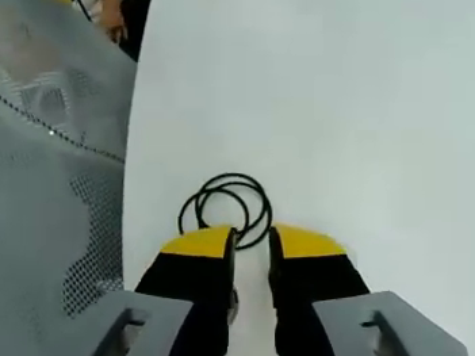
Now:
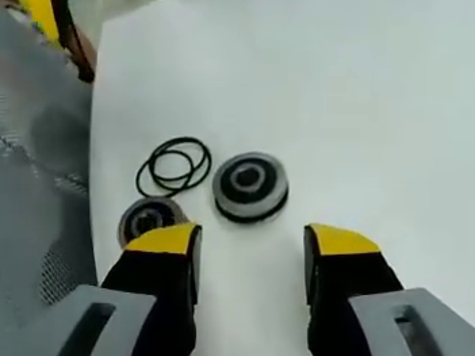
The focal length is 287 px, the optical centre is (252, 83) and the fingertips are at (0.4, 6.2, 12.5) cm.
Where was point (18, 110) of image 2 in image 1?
[42, 81]
